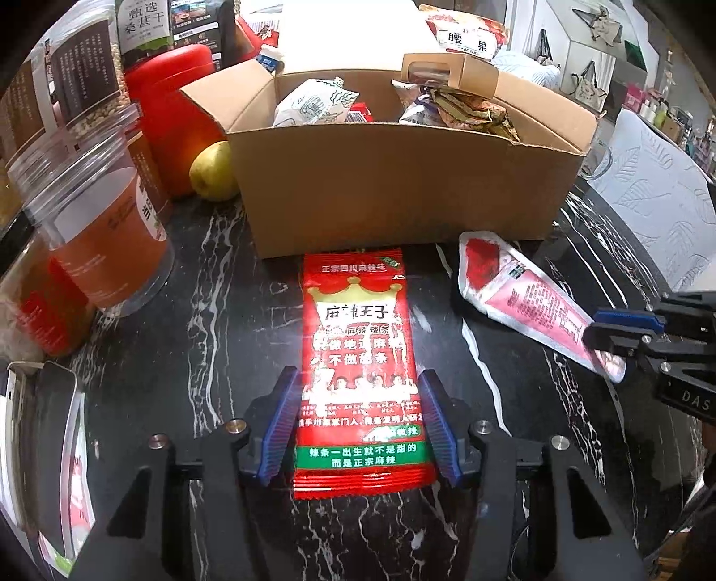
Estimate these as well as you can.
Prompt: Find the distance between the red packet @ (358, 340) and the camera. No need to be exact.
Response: 13 cm.

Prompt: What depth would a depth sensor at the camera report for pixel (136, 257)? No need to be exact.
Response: 13 cm.

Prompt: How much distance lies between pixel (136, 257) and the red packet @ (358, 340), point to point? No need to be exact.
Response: 15 cm.

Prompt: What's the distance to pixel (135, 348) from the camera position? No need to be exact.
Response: 13 cm.

